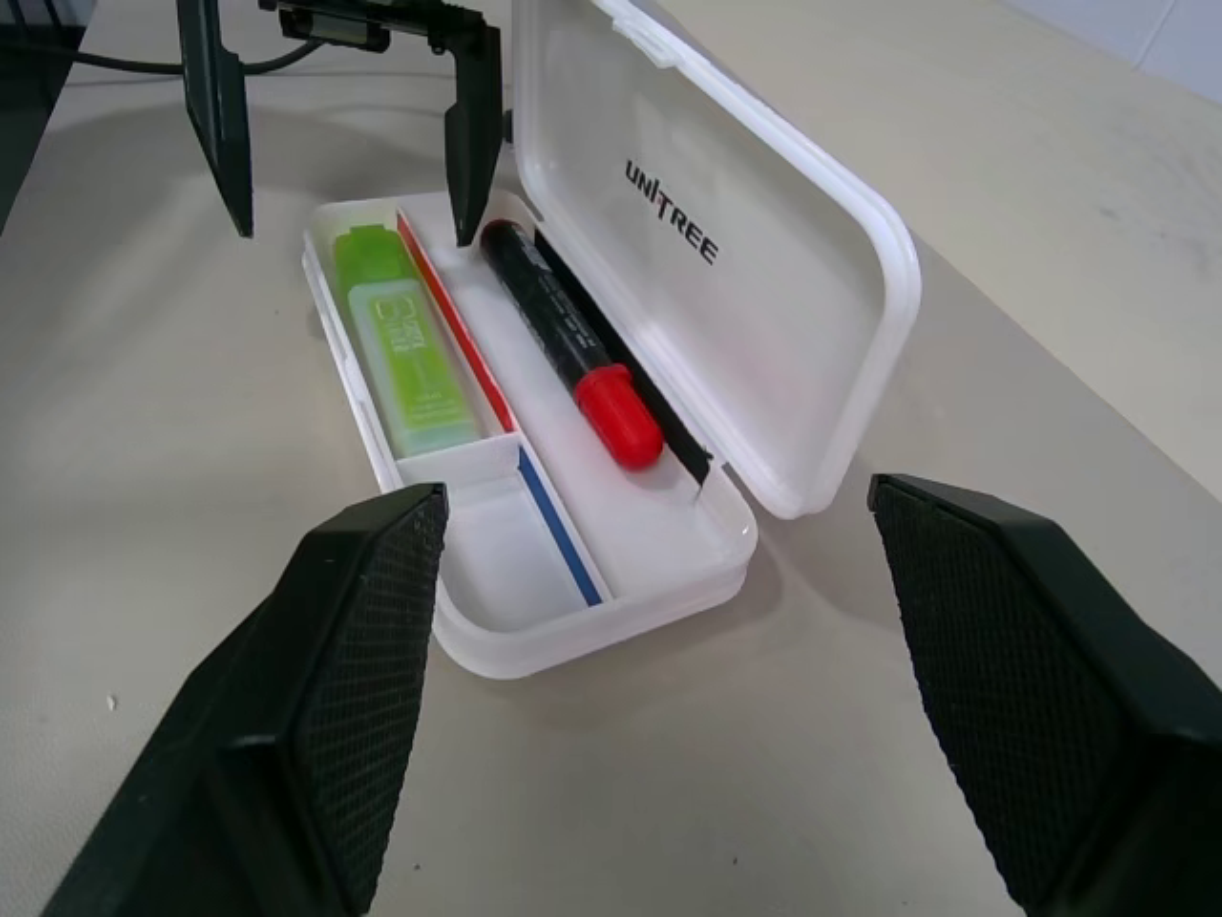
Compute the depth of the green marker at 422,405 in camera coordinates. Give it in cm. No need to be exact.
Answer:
22 cm.
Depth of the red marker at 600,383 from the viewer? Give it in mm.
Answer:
229 mm.
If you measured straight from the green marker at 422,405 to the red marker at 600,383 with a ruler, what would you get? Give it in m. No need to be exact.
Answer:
0.05 m.
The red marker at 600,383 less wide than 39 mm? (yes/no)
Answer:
Yes.
